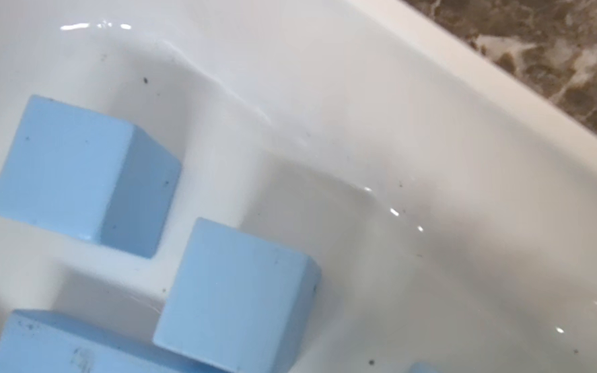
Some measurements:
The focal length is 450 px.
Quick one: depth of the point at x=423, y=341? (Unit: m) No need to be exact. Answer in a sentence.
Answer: Along the camera's viewing axis, the point at x=423, y=341 is 0.13 meters out.
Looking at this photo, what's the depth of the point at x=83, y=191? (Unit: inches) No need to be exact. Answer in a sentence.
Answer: In camera coordinates, the point at x=83, y=191 has a depth of 5 inches.
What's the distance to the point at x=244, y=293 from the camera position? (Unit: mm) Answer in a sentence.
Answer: In camera coordinates, the point at x=244, y=293 has a depth of 110 millimeters.
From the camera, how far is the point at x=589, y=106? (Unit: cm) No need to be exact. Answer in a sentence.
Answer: The point at x=589, y=106 appears at a camera distance of 14 centimeters.
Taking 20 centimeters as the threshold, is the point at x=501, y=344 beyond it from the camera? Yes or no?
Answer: no
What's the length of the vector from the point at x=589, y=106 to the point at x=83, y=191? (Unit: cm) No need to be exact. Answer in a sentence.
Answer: The vector from the point at x=589, y=106 to the point at x=83, y=191 has a length of 15 centimeters.
